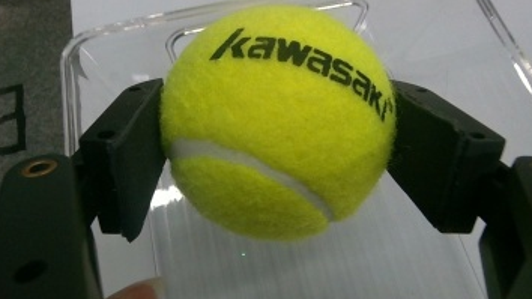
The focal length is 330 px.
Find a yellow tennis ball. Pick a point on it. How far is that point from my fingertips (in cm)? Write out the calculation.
Where the fingertips would meet: pixel (266, 116), depth ≈ 10.8 cm
Yellow tennis ball: pixel (278, 120), depth ≈ 7.6 cm
Forward = object depth - fingertip depth = 7.6 - 10.8 = -3.2 cm
Right of the fingertips ≈ 0.1 cm
Down from the fingertips ≈ 0.2 cm
Total distance = sqrt(forward^2 + right^2 + down^2) = sqrt((-3.2)^2 + 0.1^2 + 0.2^2) = 3.2 cm
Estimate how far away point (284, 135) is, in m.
0.08
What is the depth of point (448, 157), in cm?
7.9
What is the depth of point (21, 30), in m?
0.99
